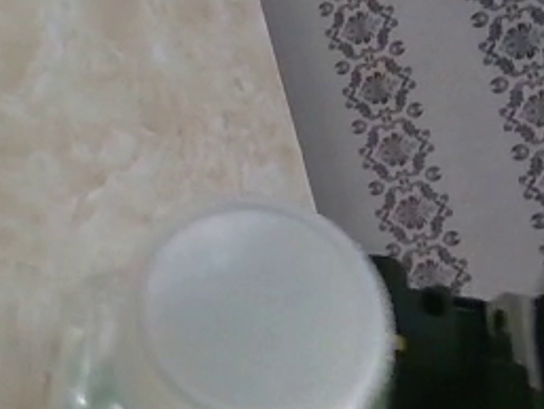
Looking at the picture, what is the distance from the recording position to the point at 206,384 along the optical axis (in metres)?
0.118

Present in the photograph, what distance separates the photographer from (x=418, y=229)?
797 millimetres

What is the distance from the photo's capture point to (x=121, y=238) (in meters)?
0.553

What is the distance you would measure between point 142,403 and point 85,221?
41.8cm

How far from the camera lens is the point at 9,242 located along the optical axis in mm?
467

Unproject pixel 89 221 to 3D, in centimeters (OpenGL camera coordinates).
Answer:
(-11.7, -1.1, -52.9)

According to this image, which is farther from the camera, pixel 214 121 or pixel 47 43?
pixel 214 121

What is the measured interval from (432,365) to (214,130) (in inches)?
19.83

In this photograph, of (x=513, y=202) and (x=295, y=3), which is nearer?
(x=513, y=202)

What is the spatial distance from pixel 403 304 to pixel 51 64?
0.396 metres

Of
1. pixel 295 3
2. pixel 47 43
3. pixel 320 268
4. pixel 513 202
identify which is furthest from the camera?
pixel 295 3

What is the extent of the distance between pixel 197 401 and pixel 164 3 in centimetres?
57.6

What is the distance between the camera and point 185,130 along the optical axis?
2.110 feet

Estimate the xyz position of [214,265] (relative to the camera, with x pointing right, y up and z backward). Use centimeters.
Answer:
(-0.9, -0.9, -12.5)

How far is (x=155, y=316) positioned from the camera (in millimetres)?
119

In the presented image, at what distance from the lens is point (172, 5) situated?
66.8cm

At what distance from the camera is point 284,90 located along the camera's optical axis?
0.844 meters
